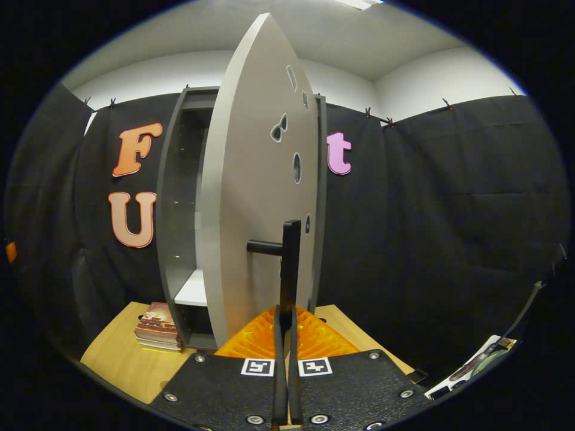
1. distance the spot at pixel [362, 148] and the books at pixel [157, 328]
Around 24.0 in, point to point.
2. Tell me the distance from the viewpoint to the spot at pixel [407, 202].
It's 16.9 in away.
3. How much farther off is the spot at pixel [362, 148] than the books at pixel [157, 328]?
Roughly 11.1 in farther from the camera.
